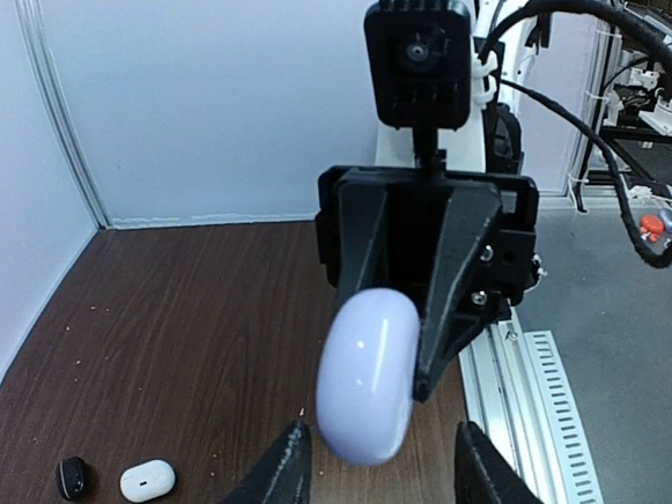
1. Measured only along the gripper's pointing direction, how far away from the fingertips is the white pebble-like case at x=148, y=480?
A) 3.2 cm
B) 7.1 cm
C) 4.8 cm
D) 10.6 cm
D
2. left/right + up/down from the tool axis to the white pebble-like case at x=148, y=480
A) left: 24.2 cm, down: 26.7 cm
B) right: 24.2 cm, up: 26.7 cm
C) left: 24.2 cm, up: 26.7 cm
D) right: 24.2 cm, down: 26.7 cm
A
